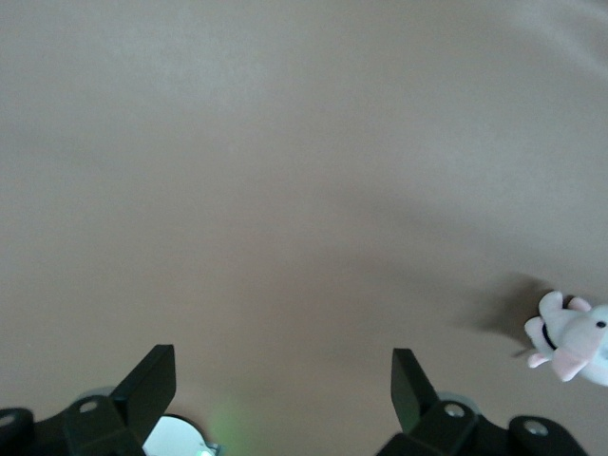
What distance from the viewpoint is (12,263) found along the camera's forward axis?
59.8 centimetres

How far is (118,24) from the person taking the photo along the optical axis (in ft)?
1.654

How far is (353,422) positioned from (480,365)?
25.7 centimetres

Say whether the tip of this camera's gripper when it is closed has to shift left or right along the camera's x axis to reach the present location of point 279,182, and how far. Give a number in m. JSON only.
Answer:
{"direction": "left", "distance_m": 0.031}

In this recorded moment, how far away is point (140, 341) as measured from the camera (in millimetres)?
641

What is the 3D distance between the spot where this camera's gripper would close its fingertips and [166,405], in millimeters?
50

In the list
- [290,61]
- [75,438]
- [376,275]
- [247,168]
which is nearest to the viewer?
[75,438]

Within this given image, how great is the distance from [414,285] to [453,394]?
23.7 centimetres

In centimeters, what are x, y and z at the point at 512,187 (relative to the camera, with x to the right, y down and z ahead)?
(32.3, -7.0, 57.5)

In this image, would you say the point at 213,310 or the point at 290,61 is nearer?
the point at 290,61

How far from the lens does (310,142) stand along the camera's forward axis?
551 millimetres

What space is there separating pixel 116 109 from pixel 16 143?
0.163 metres

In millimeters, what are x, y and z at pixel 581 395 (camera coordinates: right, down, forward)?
(518, 308, 688)

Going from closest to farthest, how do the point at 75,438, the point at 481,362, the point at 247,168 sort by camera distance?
the point at 75,438 → the point at 247,168 → the point at 481,362

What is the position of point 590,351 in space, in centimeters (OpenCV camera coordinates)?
(43.5, 18.4, 56.0)

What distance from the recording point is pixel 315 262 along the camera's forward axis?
60.4 cm

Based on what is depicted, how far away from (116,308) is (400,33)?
62.2 centimetres

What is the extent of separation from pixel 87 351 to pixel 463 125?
2.391ft

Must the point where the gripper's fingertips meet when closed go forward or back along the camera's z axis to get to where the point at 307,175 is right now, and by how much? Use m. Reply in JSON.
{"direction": "forward", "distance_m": 0.401}

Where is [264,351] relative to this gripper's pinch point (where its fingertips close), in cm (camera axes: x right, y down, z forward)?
(-6.4, 14.9, 48.5)

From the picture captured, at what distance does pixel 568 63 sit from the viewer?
53.1 cm

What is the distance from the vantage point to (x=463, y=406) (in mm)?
105

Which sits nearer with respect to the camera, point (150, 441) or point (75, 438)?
point (75, 438)

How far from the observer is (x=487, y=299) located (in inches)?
24.72

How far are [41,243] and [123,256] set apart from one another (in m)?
0.133

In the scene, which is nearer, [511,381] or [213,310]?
[213,310]

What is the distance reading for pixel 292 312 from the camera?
0.628 m
